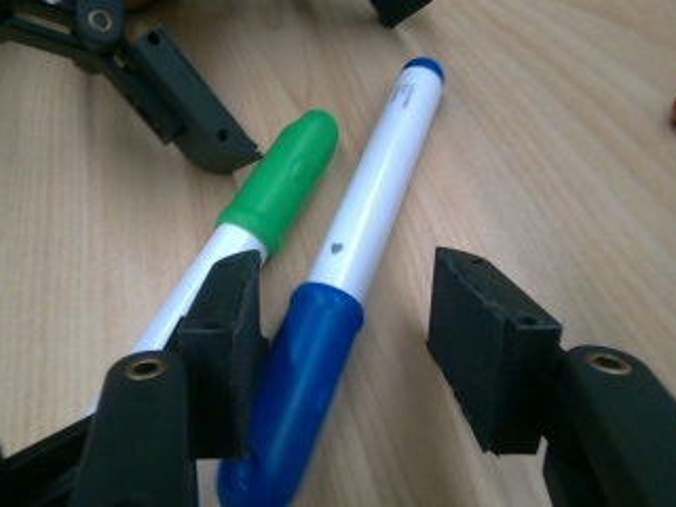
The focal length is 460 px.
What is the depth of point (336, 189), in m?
0.134
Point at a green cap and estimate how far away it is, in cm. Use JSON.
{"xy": [263, 210], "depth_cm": 11.1}
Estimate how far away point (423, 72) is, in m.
0.138
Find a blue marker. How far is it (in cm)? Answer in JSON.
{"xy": [260, 478], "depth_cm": 7.8}
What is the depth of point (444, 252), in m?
0.087
